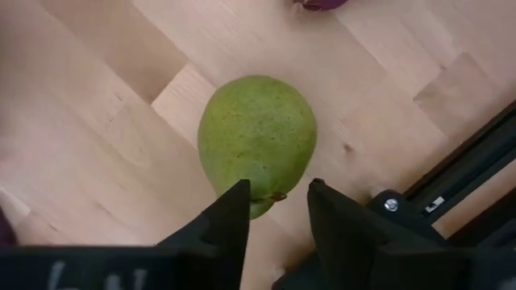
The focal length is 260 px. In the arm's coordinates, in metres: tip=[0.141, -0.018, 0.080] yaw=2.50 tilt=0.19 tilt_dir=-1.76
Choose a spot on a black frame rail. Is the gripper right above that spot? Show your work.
Black frame rail: pixel (451, 168)
Where the gripper would land: (282, 184)
Offset right in the picture ≈ 0.120 m
Offset up in the picture ≈ -0.012 m (measured parallel to the ground, though from here the point appears above the landing spot)
Picture right, in the arm's axes = (cos(yaw), sin(yaw)) = (cos(2.50), sin(2.50)) = (-0.801, 0.598)
Picture up, in the arm's axes = (-sin(yaw), cos(yaw)) = (-0.598, -0.801)
Move = offset right · picture right + offset up · picture up = 0.120 · (-0.801, 0.598) + (-0.012) · (-0.598, -0.801) = (-0.089, 0.081) m
Goal = tip + move = (0.141, -0.018) + (-0.089, 0.081) = (0.052, 0.063) m
Distance to move = √((-0.089)² + 0.081²) = 0.120 m
Lined up (within 0.02 m)? 0.120 ≥ 0.02, so no
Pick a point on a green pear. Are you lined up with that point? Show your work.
Green pear: pixel (257, 141)
Where the gripper would land: (282, 184)
Offset right in the picture ≈ -0.012 m
Offset up in the picture ≈ 0.017 m
Picture right, in the arm's axes = (cos(yaw), sin(yaw)) = (cos(2.50), sin(2.50)) = (-0.801, 0.598)
Picture up, in the arm's axes = (-sin(yaw), cos(yaw)) = (-0.598, -0.801)
Move = offset right · picture right + offset up · picture up = -0.012 · (-0.801, 0.598) + 0.017 · (-0.598, -0.801) = (-0.001, -0.021) m
Goal = tip + move = (0.141, -0.018) + (-0.001, -0.021) = (0.140, -0.039) m
Distance to move = √((-0.001)² + (-0.021)²) = 0.021 m
Lined up (within 0.02 m)? 0.021 ≥ 0.02, so no
